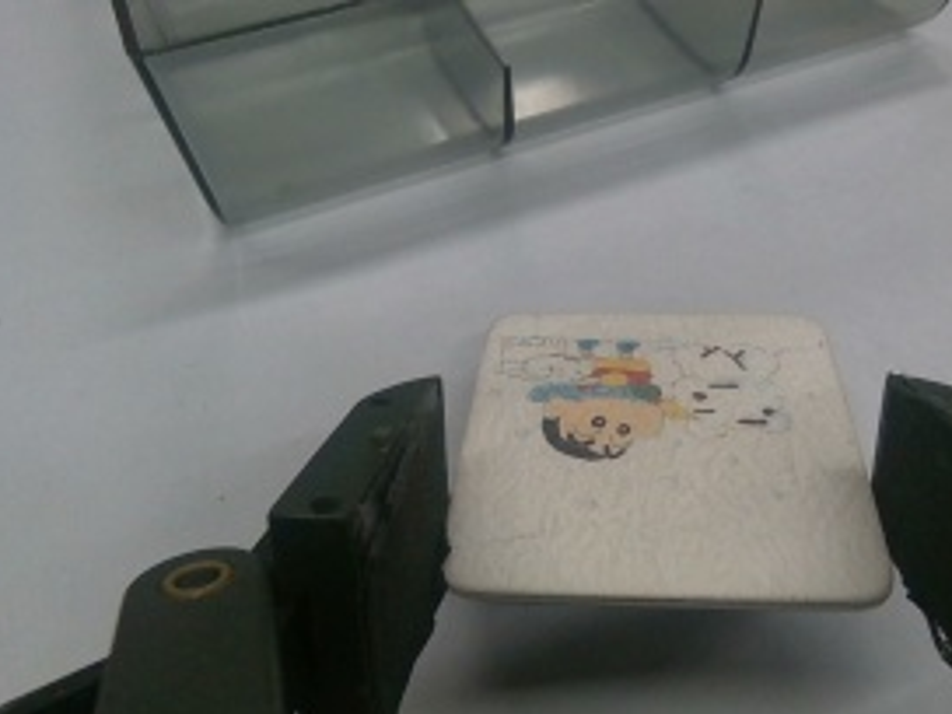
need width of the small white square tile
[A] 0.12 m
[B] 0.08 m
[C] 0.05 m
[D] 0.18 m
C
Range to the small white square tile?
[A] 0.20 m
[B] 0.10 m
B
